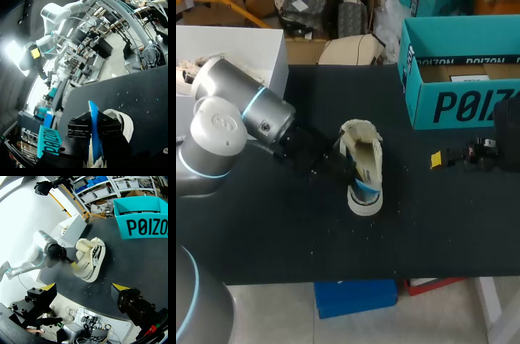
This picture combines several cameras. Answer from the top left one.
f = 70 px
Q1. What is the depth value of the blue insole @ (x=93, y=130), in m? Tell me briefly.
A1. Roughly 0.082 m.

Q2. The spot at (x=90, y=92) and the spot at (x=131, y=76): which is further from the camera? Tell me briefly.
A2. The spot at (x=90, y=92).

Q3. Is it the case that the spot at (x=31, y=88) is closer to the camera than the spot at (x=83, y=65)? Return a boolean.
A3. false

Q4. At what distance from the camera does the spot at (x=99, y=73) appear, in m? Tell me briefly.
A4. I'd estimate 1.961 m.

